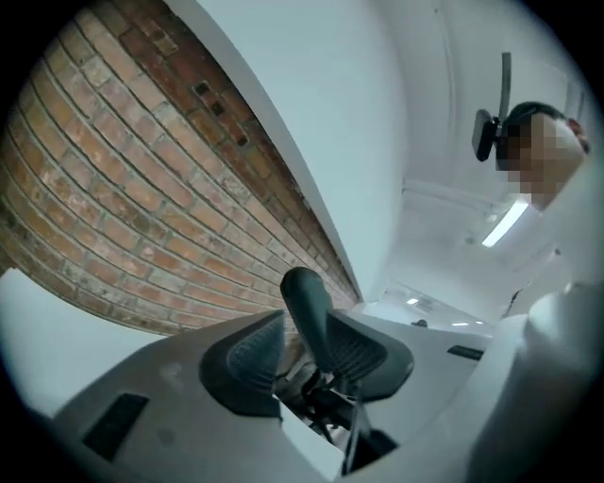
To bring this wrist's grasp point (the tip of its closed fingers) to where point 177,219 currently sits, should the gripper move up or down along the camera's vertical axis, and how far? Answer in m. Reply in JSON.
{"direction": "up", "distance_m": 0.112}

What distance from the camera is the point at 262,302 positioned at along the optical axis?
663mm

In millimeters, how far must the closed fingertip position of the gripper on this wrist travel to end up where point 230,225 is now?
420

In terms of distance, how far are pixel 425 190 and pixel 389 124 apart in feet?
3.732

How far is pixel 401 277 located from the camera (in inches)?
102.24

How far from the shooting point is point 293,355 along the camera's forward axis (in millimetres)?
1240

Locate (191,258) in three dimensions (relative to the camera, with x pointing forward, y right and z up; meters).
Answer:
(0.363, -0.342, -0.051)

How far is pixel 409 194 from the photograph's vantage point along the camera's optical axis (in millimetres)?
1674

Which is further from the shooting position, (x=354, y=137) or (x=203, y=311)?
(x=354, y=137)

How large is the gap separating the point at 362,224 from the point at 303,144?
690 millimetres

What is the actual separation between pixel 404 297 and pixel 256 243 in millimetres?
4541

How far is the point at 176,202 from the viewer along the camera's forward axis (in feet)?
0.956

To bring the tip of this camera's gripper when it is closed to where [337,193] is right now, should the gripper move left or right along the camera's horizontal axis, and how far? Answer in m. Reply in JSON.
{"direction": "right", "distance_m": 0.124}

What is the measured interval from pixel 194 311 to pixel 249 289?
235 mm

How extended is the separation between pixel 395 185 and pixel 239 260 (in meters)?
1.618

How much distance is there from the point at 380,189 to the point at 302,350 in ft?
5.834

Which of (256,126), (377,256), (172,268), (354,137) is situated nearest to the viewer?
(172,268)

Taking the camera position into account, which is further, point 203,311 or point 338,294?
point 338,294

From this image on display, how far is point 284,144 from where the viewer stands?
36.6 centimetres

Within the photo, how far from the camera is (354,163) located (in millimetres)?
579

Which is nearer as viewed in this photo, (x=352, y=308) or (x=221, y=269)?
(x=221, y=269)

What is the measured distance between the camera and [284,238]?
0.630 m

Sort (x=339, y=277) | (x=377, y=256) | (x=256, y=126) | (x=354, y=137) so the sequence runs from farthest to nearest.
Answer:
(x=377, y=256), (x=339, y=277), (x=354, y=137), (x=256, y=126)

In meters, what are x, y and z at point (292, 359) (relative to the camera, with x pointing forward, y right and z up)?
(1.284, -0.139, -1.287)

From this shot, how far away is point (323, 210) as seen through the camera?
0.582m

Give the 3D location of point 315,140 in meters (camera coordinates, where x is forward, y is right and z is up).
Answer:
(0.378, 0.032, 0.305)

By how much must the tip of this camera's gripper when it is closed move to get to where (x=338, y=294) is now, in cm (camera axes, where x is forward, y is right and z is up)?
(140.6, 36.3, -54.5)
